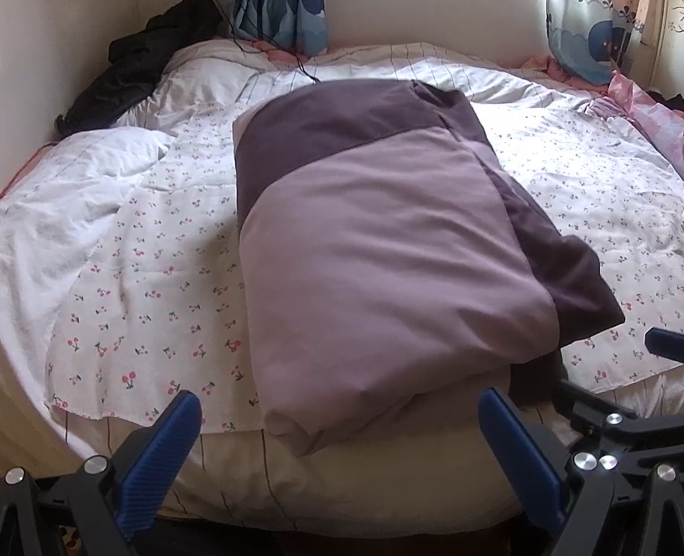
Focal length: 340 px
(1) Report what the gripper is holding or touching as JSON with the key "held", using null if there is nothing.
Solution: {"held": null}
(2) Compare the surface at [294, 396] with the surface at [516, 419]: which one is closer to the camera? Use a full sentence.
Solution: Of the surface at [294, 396] and the surface at [516, 419], nearest the camera position is the surface at [516, 419].
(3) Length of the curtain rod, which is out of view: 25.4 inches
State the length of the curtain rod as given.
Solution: The curtain rod is given as 25.4 inches long.
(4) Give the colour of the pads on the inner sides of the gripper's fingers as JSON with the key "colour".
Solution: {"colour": "blue"}
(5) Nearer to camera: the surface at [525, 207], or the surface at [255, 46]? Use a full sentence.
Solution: Measured from the camera, the closer of the surface at [525, 207] and the surface at [255, 46] is the surface at [525, 207].
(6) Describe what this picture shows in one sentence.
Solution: A folded lilac and dark purple piece of fabric lies on a bed with a white flowered sheet, with the gripper's fingers visible at the bottom of the view.
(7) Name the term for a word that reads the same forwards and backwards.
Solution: A palindrome
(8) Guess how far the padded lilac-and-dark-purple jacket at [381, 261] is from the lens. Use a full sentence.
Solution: The padded lilac-and-dark-purple jacket at [381, 261] lies at roughly 19.3 cm from the camera.
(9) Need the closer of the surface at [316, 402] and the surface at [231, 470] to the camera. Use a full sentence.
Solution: In this photo, of the surface at [316, 402] and the surface at [231, 470], the one closer to the camera is the surface at [316, 402].
